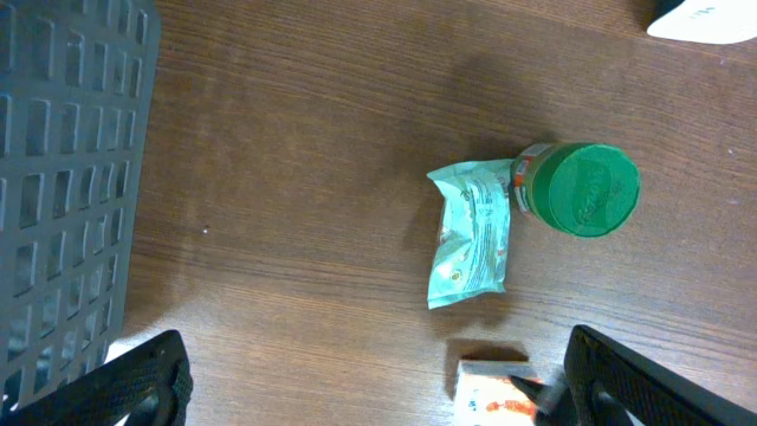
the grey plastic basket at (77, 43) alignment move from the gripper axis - 16.9 centimetres left and 6.4 centimetres up
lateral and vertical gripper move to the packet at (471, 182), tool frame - 7.1 centimetres right and 3.7 centimetres down
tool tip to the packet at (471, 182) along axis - 20.7 centimetres
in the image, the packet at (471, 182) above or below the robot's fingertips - above
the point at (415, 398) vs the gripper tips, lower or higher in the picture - lower
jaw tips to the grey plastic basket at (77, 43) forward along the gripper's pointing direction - 16.2 centimetres
